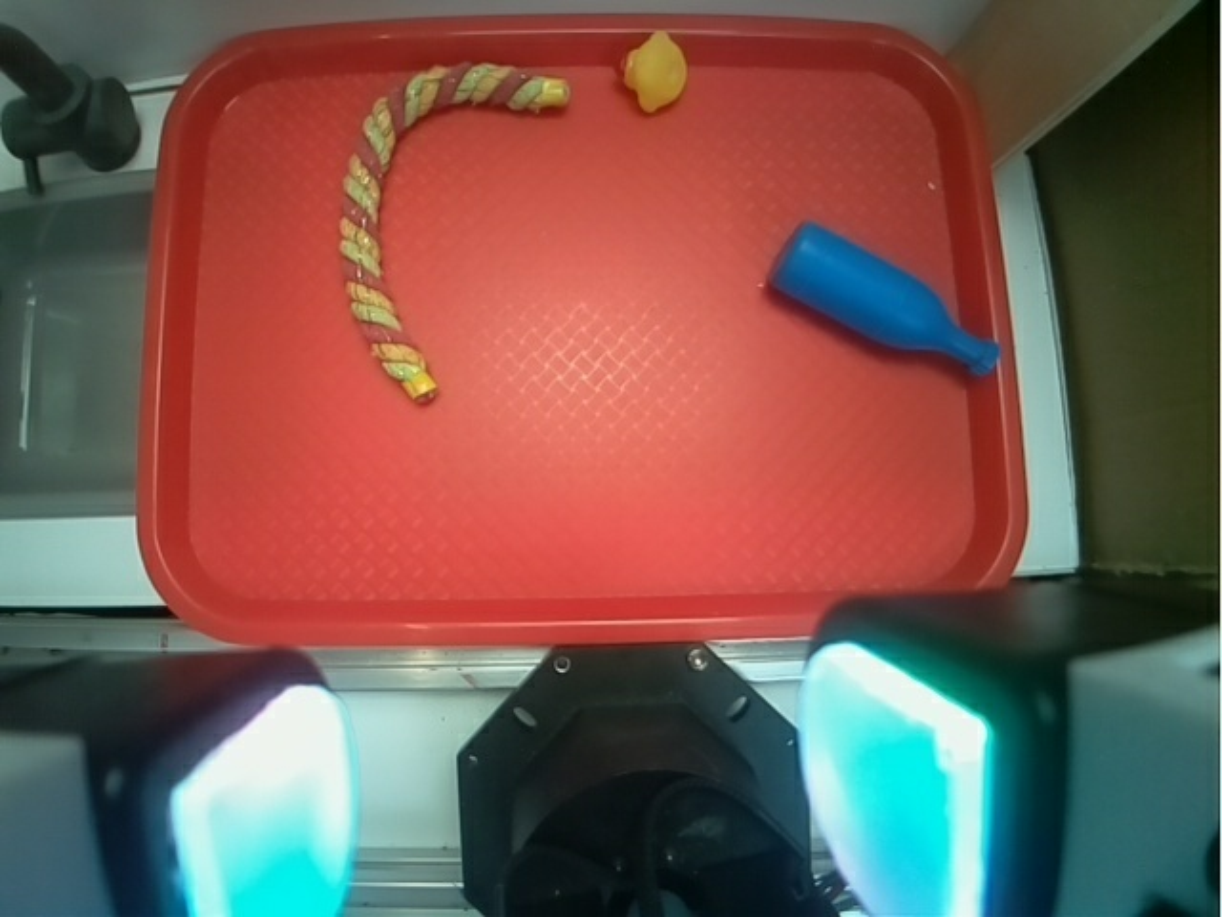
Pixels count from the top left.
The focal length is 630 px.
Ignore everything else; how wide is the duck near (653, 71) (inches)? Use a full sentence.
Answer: The span of the duck near (653, 71) from edge to edge is 1.2 in.
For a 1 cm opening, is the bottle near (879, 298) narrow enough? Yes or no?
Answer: No
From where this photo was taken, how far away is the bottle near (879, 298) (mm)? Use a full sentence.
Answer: In camera coordinates, the bottle near (879, 298) has a depth of 279 mm.
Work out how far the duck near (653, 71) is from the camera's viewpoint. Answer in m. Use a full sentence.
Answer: The range from the camera to the duck near (653, 71) is 0.293 m.
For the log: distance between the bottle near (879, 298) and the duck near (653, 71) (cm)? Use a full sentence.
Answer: The real-world distance between the bottle near (879, 298) and the duck near (653, 71) is approximately 15.1 cm.
